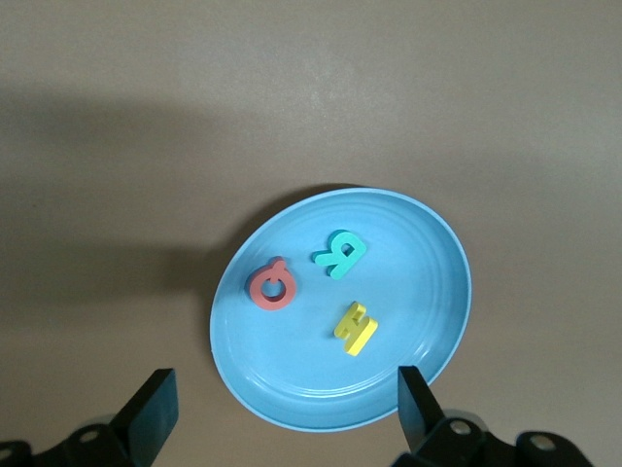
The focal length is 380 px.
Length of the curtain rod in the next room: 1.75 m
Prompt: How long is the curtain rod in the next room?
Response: 1.75 m

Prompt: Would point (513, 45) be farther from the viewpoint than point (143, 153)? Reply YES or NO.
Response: YES

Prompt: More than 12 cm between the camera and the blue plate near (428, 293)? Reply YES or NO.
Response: YES

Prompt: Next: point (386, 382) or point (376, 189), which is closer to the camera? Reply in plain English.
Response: Point (376, 189) is closer.

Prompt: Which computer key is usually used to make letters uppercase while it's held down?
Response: The Shift key

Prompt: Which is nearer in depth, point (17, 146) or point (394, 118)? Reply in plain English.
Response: Looks like point (17, 146).

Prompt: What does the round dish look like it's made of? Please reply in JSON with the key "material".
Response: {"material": "plastic"}

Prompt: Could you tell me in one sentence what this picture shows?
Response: A blue plate holding three colourful letter-shaped pieces, one green, one red and one yellow, sits on a plain brownish-grey surface, with dark gripper parts at the bottom edge.

